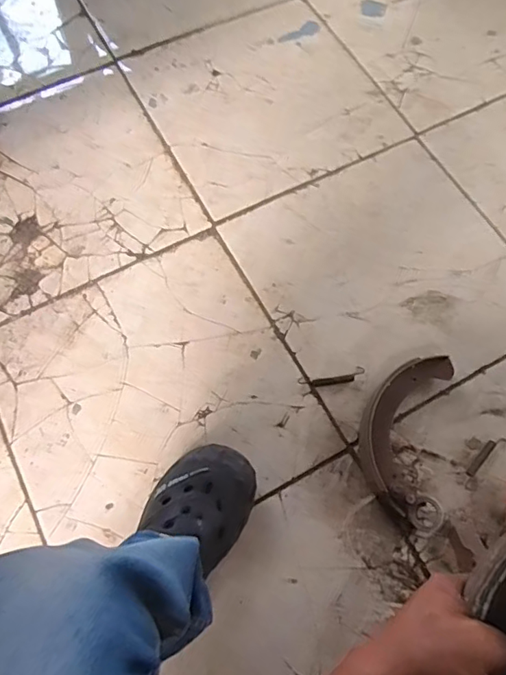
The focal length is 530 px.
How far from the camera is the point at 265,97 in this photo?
3.093ft

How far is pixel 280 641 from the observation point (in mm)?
630

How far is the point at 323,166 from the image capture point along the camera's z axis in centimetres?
89.4

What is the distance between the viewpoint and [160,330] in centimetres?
77.4

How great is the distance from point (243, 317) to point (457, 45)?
0.690m

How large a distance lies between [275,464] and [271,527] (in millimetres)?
80

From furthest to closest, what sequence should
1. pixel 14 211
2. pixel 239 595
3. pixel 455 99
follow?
pixel 455 99, pixel 14 211, pixel 239 595

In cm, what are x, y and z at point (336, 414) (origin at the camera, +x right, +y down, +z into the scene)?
(11.6, 10.7, 73.6)

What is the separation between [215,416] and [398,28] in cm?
82.3

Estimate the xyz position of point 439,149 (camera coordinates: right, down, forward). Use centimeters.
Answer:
(32.2, -32.3, 91.1)

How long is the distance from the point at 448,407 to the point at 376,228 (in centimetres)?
30.1

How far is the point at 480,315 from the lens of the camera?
79.9cm

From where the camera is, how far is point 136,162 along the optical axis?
894 mm

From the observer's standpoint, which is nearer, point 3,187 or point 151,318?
point 151,318

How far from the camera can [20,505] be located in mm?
680

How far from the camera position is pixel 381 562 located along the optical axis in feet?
2.180

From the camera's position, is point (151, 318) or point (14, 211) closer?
point (151, 318)

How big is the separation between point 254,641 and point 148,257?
55.1 centimetres

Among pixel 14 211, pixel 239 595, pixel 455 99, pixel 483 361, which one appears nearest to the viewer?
pixel 239 595

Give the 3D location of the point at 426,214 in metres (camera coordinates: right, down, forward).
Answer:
(0.283, -0.201, 0.863)

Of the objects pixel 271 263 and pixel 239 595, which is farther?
pixel 271 263

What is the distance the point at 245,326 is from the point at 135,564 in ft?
1.578

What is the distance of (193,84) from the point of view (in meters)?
0.947
